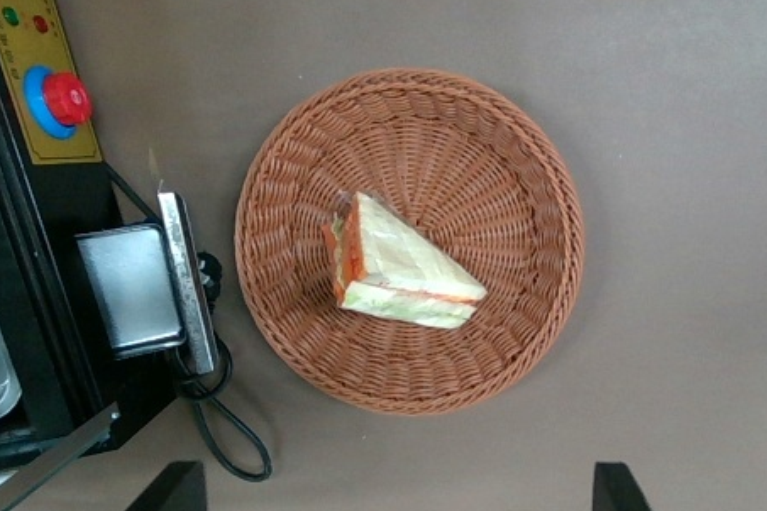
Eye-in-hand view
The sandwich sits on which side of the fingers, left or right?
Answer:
left
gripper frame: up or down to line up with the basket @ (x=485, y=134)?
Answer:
up
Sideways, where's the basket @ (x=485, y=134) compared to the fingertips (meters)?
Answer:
0.040 right
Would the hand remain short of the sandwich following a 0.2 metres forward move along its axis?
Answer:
yes
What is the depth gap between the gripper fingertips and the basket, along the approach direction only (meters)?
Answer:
0.416
